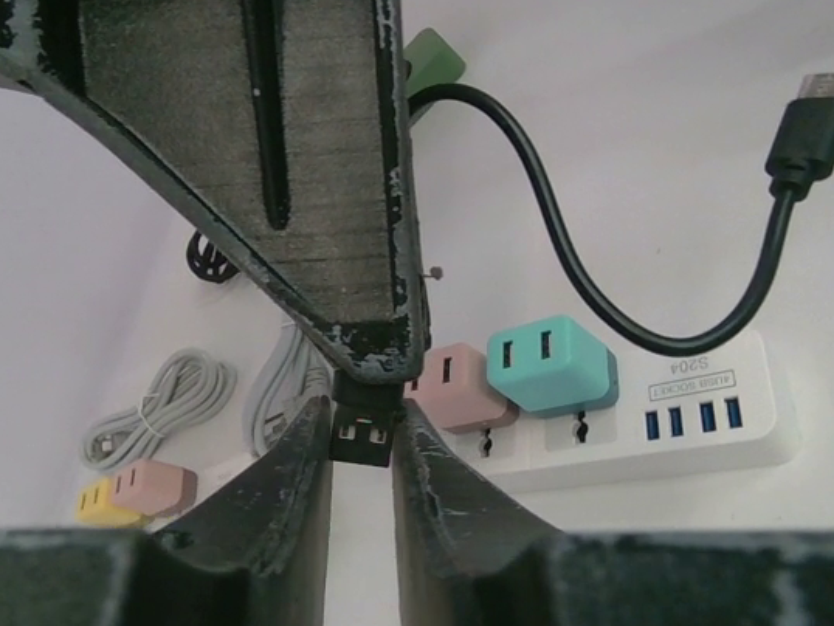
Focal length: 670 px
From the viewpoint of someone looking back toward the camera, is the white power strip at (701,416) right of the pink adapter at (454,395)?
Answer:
No.
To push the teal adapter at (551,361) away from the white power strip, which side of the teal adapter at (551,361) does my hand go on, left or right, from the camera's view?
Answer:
Right.
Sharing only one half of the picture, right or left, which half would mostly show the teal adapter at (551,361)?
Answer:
Right.
